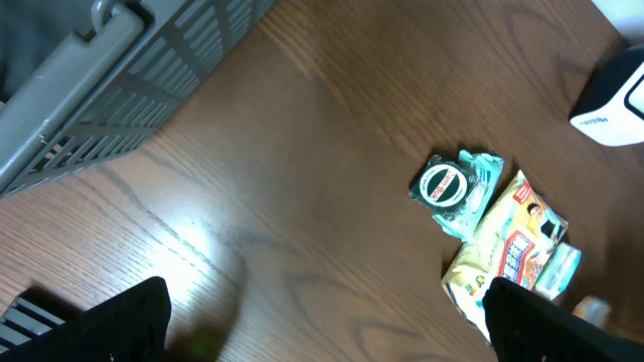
Give the lateral move that would center the gripper on the teal packet seen at (481, 164). Measure in inches. Just the number. Positive means right.
Answer: 8.0
After a 23 in push forward along its pointing axis, is the end effector still shy of the teal packet seen at (481, 164)?
Answer: No
